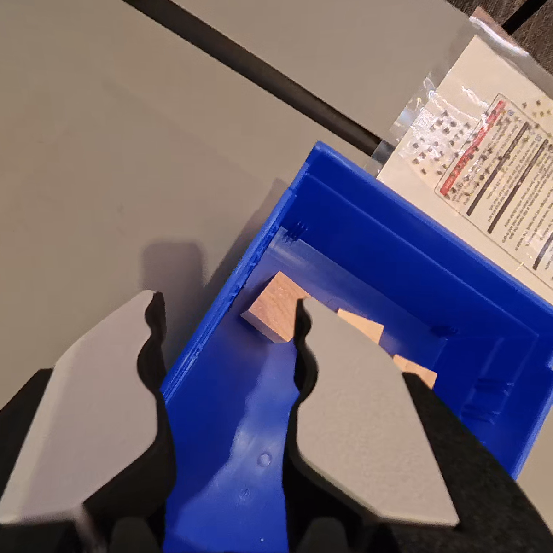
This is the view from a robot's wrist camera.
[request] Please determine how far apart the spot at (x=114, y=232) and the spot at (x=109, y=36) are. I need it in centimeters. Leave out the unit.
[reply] 16.5
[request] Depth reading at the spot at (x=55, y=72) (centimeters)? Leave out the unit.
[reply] 30.5
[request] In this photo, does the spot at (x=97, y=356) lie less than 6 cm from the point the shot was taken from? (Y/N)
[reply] N
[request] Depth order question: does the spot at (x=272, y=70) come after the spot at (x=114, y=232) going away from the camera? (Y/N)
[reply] Y
